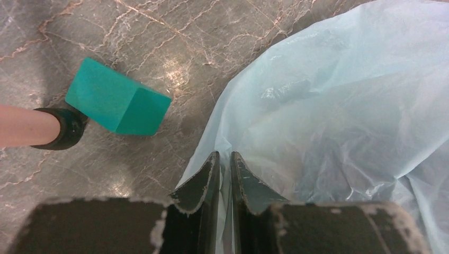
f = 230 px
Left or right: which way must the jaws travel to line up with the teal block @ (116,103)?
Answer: Left
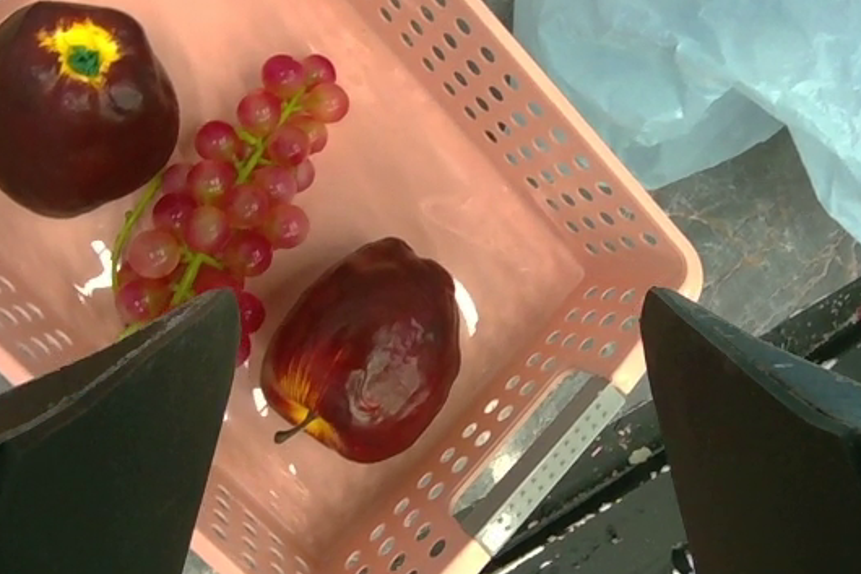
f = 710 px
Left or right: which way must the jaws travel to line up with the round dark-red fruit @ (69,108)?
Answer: Left
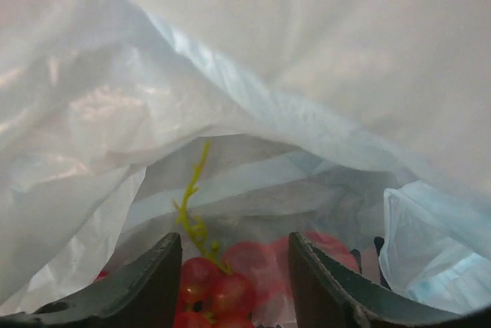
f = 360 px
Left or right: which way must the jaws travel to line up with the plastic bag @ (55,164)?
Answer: Left
